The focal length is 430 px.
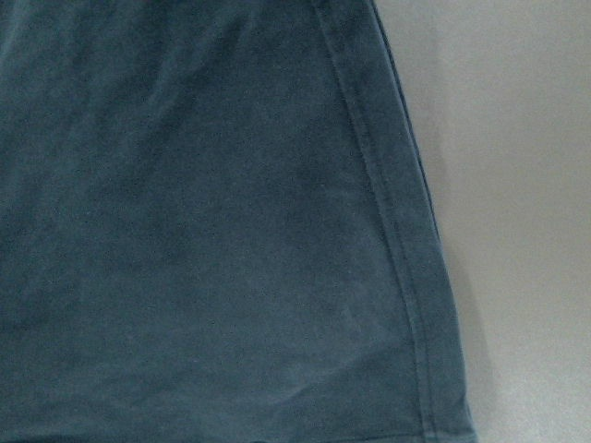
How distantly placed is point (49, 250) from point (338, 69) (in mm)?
174

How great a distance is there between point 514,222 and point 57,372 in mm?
241

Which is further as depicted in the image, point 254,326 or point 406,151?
point 254,326

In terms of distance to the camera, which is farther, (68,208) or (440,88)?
(68,208)

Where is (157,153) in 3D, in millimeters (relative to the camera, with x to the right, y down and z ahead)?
(-67, -32, 205)

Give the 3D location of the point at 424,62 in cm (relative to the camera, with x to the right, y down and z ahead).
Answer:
(5.4, -6.7, 18.2)

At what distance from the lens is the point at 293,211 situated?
0.639 feet

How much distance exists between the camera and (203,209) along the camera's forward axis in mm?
204

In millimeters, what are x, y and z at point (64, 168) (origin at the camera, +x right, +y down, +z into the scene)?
(-118, -26, 216)

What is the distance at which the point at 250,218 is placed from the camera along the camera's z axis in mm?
200

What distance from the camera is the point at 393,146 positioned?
0.595 ft

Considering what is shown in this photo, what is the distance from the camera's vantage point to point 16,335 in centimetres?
23.5

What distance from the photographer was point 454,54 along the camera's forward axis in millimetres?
179

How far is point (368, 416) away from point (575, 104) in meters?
0.166

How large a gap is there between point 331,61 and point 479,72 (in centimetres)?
6.2

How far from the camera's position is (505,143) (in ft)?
0.591

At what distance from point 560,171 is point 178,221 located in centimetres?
17.2

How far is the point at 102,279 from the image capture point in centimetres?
22.0

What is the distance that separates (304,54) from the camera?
182 mm

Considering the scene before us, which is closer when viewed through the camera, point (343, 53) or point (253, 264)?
point (343, 53)

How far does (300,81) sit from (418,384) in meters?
0.147
